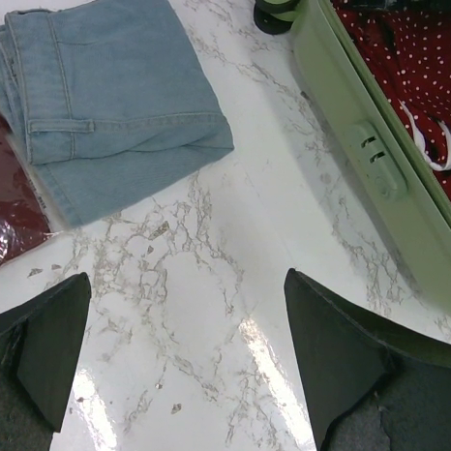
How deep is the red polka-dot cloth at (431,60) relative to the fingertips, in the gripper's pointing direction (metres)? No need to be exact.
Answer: about 0.26 metres
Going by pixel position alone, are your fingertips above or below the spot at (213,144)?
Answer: below
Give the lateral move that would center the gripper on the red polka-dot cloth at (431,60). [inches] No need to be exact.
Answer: right by 9 inches
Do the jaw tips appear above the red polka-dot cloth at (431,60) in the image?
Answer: no
